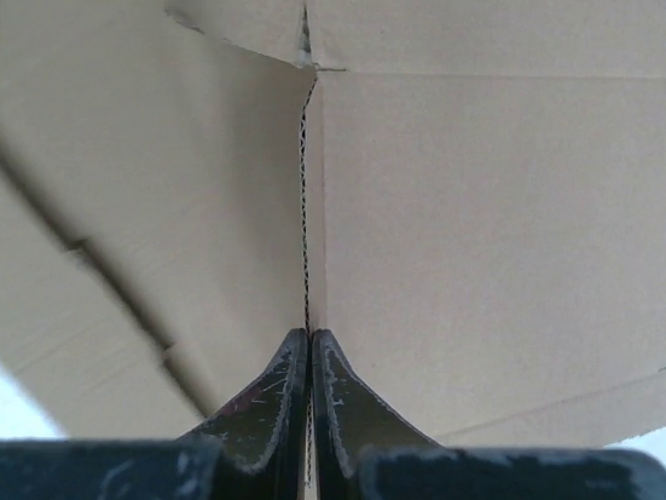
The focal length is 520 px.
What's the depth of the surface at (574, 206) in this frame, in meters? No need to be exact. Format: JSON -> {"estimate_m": 0.23}
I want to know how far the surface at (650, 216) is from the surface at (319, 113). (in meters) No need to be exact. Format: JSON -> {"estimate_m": 0.16}
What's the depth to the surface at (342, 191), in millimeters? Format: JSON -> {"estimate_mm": 198}
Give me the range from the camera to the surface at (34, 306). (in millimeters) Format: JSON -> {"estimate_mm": 211}
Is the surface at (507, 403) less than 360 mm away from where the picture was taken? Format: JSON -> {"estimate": true}
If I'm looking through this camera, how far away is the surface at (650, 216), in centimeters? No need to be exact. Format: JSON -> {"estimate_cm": 24}
